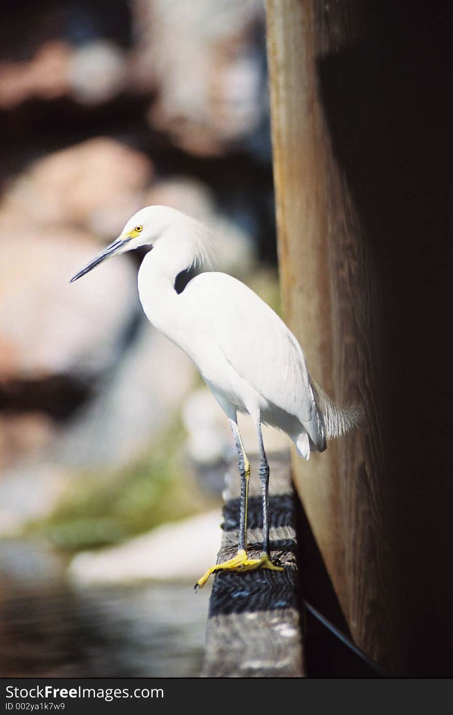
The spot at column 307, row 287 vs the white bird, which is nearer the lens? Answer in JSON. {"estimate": "white bird"}
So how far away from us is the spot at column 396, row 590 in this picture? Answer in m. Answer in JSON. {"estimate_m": 1.77}
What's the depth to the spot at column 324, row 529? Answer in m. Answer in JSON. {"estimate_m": 1.94}
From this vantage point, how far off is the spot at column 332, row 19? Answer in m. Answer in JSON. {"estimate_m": 1.73}
